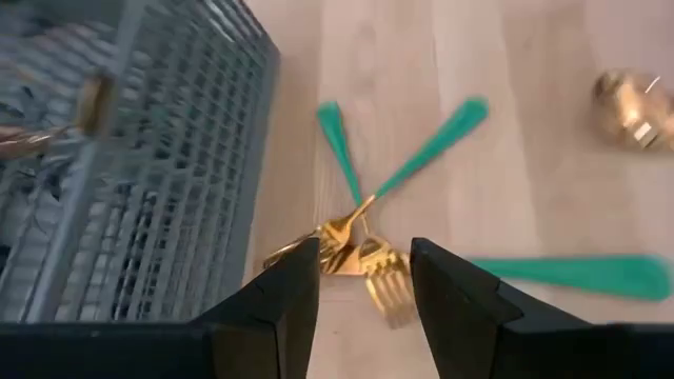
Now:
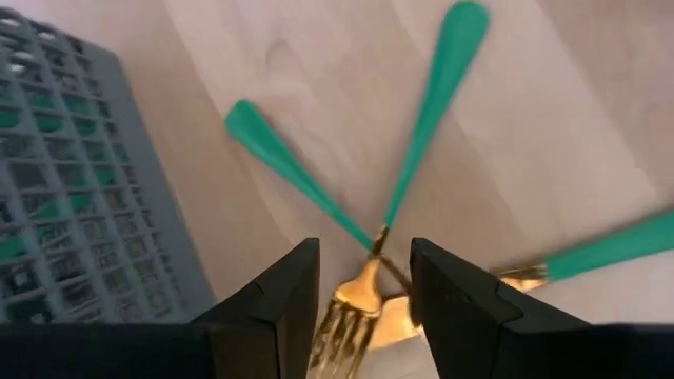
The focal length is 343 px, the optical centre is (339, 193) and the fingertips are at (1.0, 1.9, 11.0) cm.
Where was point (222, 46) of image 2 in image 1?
[339, 70]
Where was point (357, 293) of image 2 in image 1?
[338, 230]
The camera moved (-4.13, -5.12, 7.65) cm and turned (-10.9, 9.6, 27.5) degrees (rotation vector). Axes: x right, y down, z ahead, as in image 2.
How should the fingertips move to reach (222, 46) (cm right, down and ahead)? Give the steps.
Match in image 1: (339, 70)
Lens distortion: small
Without the rotation = (339, 70) rotated by (10.9, -9.6, -27.5) degrees = (199, 18)
Shift in y = 18 - 46 = -28 px
Pixels from centre = 18 - 193 = -175 px
Depth = (focal length * move down - pixels from centre * move ahead) / shift = (343 * (-5.12) - (-175) * 7.65) / (-28) = (-1756.16 - (-1338.75)) / (-28) = -417.41 / (-28) = 14.9 cm
Right of the camera = (x - centre x) * depth / focal length = (222 - 339) * 14.9 / 343 = -5.1 cm
Down from the camera = (y - centre y) * depth / focal length = (46 - 193) * 14.9 / 343 = -6.4 cm
From the fingertips = (right, down, depth) - fingertips = (-5.1, -6.4, 14.9) - (1.0, 1.9, 11.0) = (-6.1, -8.3, 3.9) cm
Would closing now pinch that exact spot? no
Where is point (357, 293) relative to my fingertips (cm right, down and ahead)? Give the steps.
Match in image 1: (338, 230)
Lens distortion: small
Without the rotation = (338, 230) rotated by (10.9, -9.6, -27.5) degrees = (284, 177)
Shift in y = 177 - 293 = -116 px
Pixels from centre = 177 - 193 = -16 px
Depth = (focal length * move down - pixels from centre * move ahead) / shift = (343 * (-5.12) - (-16) * 7.65) / (-116) = (-1756.16 - (-122.4)) / (-116) = -1633.76 / (-116) = 14.1 cm
Right of the camera = (x - centre x) * depth / focal length = (357 - 339) * 14.1 / 343 = 0.7 cm
Down from the camera = (y - centre y) * depth / focal length = (293 - 193) * 14.1 / 343 = 4.1 cm
From the fingertips = (right, down, depth) - fingertips = (0.7, 4.1, 14.1) - (1.0, 1.9, 11.0) = (-0.3, 2.2, 3.1) cm
Would closing now pinch that exact spot? no
